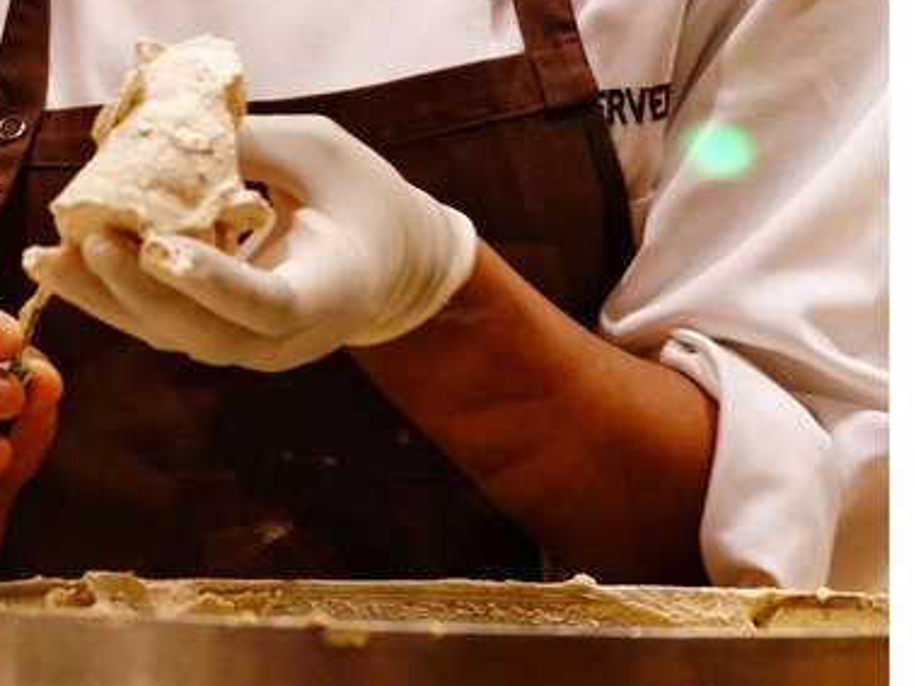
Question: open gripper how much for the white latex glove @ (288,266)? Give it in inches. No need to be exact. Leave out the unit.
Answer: 4

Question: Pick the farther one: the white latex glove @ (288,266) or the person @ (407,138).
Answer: person

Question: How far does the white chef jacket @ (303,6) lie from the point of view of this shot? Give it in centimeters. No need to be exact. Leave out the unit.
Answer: 133

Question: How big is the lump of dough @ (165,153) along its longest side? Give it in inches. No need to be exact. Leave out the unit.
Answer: 4

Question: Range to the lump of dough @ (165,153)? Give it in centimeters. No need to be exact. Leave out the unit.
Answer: 98

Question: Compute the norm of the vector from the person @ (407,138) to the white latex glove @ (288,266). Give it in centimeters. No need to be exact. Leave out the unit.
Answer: 31

